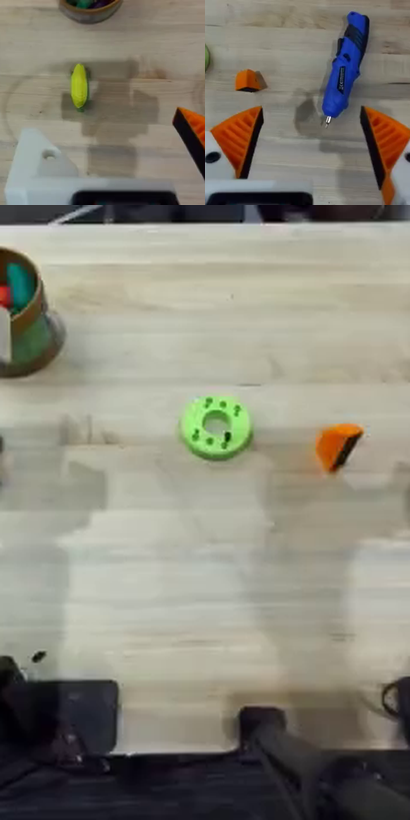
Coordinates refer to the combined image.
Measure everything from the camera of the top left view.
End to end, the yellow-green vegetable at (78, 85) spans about 9.1 cm.
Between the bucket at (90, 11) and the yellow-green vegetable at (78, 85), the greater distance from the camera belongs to the yellow-green vegetable.
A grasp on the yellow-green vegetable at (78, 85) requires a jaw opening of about 3.5 cm.
